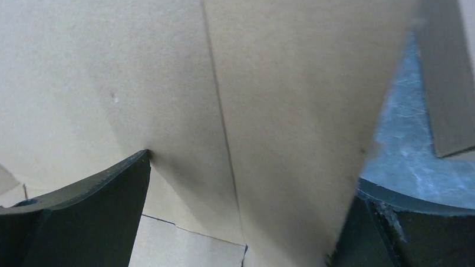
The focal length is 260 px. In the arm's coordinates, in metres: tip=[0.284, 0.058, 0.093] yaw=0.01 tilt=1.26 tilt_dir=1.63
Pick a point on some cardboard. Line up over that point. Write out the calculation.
Cardboard: at (448, 16)
Spot straight below the gripper: (222, 155)
Offset right in the picture ~ 0.180 m
Offset up in the picture ~ 0.120 m
Picture right, in the arm's axes = (cos(yaw), sin(yaw)) = (cos(0.01), sin(0.01)) = (1.000, 0.010)
Picture up, in the arm's axes = (-sin(yaw), cos(yaw)) = (-0.010, 1.000)
Move = offset right * picture right + offset up * picture up = 0.180 * (1.000, 0.010) + 0.120 * (-0.010, 1.000) = (0.179, 0.122) m
Target = tip + move = (0.284, 0.058) + (0.179, 0.122) = (0.463, 0.180) m
Distance to move = sqrt(0.179**2 + 0.122**2) = 0.217 m
Lined up before moving (within 0.02 m)? 0.217 >= 0.02, so no
